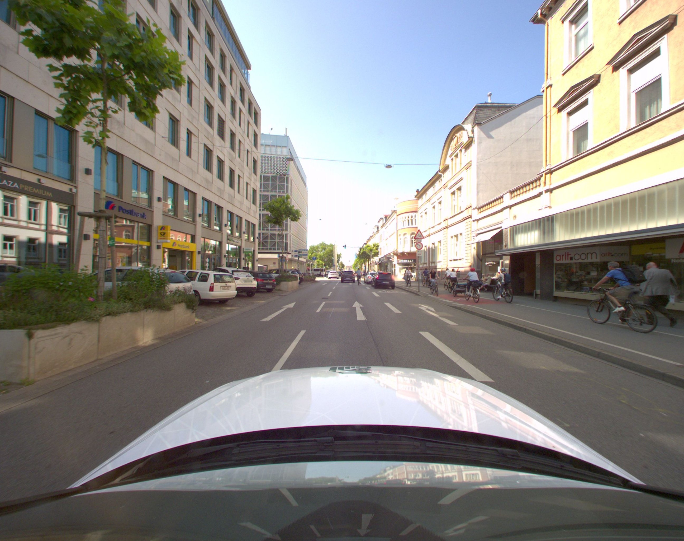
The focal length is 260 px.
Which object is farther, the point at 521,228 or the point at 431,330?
the point at 521,228

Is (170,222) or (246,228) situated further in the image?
(246,228)

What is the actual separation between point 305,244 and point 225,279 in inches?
2674

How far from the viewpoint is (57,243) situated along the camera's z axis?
32765mm

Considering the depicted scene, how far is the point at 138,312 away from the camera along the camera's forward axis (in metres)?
5.44

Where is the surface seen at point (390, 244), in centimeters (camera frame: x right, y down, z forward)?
(1043, -588, 6144)

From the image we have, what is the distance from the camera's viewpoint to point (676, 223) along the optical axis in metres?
7.82

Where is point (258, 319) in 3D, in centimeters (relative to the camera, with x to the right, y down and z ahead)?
(-283, 161, 821)

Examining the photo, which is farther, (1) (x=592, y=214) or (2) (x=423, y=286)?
(2) (x=423, y=286)

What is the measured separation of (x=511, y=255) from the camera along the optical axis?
51.3ft

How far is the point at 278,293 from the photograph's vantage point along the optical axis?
1747cm

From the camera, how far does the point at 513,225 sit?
15.4 meters

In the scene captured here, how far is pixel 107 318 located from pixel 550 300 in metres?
16.5

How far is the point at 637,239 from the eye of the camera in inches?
323

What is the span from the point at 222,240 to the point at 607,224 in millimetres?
29259

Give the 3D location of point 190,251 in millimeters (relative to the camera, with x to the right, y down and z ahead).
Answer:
(-13346, -1447, 21885)

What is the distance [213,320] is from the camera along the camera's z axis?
816cm

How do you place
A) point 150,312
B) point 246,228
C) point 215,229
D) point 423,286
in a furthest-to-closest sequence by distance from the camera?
point 246,228, point 215,229, point 423,286, point 150,312

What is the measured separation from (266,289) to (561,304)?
15.9 metres

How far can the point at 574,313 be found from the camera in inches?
357

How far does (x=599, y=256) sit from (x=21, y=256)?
50.9m

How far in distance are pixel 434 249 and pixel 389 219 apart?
3133 cm

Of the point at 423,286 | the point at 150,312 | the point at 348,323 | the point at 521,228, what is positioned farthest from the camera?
the point at 423,286
